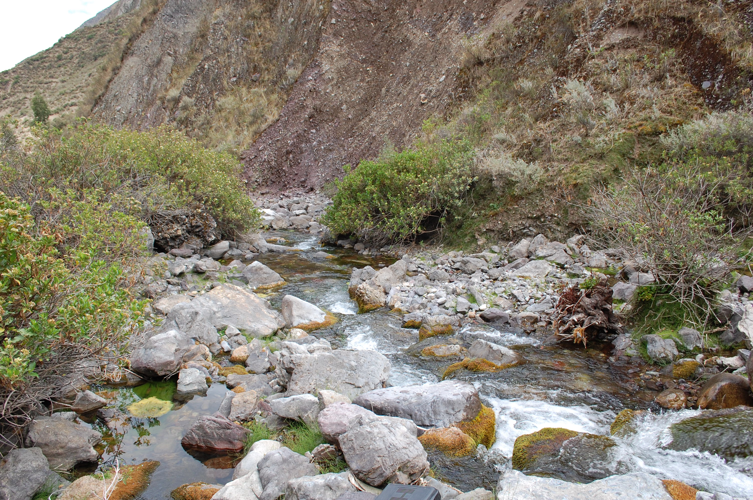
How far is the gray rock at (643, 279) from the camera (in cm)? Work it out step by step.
Opposite edges: (629, 277), (654, 280)
Actual span ≈ 38.9 cm
Apparent span = √((654 - 629)² + (280 - 277)²) = 25 px
Focal length ≈ 430 px
Depth = focal length × actual span / apparent span = 430 × 38.9 / 25 = 669.1 cm
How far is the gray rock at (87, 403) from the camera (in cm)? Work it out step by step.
Opposite edges: (73, 402), (107, 402)
Actual span ≈ 34.5 cm
Apparent span = 107 - 73 = 34 px
Depth = focal length × actual span / apparent span = 430 × 34.5 / 34 = 436.3 cm
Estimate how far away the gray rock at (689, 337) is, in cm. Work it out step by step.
Opposite edges: (679, 338), (703, 338)
Actual span ≈ 27.9 cm
Apparent span = 703 - 679 = 24 px
Depth = focal length × actual span / apparent span = 430 × 27.9 / 24 = 499.9 cm
